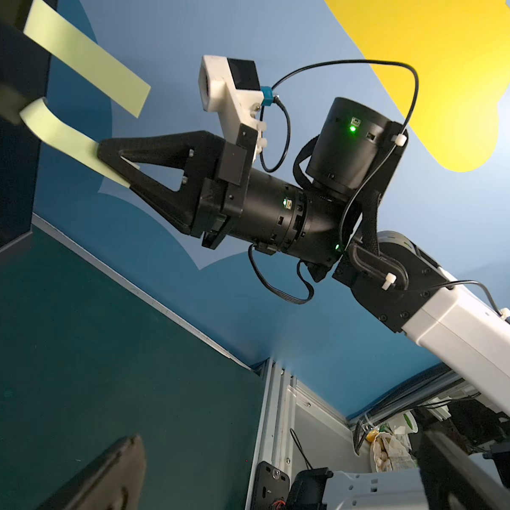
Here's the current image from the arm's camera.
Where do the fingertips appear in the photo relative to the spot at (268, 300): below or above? below
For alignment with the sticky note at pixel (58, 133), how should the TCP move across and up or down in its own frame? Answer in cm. 14.6 centimetres to the left; 8.3 centimetres up
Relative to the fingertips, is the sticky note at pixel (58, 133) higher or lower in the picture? higher
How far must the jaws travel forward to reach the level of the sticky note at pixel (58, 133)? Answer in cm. 14.3 centimetres
